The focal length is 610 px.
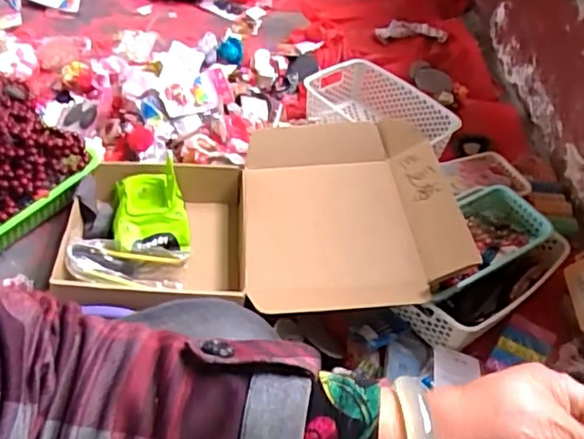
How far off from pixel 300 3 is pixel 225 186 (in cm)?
83.7

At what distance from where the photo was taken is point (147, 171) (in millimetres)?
1095

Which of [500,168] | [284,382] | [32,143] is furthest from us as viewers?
[500,168]

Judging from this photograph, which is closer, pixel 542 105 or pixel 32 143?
pixel 32 143

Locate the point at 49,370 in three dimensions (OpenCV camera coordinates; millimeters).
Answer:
(-119, 74, 301)

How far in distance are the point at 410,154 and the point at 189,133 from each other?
0.443 metres

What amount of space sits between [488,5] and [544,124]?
48.7cm

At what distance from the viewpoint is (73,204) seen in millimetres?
1024

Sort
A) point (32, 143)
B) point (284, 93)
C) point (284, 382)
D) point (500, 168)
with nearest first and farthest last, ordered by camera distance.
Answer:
point (284, 382)
point (32, 143)
point (500, 168)
point (284, 93)

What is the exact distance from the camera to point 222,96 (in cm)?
126.6

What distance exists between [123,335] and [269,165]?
84.7 cm

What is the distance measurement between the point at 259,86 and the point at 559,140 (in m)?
0.651

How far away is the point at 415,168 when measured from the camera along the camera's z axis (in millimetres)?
1049

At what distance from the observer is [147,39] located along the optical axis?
1492 mm

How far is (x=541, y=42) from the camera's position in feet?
4.334

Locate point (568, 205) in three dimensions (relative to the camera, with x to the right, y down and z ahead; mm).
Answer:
(539, -26, 1197)

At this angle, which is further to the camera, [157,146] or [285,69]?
[285,69]

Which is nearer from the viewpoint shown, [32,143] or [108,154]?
[32,143]

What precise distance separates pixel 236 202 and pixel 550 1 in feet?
2.583

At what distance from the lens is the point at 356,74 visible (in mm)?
1341

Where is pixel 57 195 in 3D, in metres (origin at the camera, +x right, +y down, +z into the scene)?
(-0.396, -0.040, 1.037)

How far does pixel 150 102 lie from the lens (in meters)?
1.224

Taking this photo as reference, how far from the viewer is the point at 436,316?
90.6cm
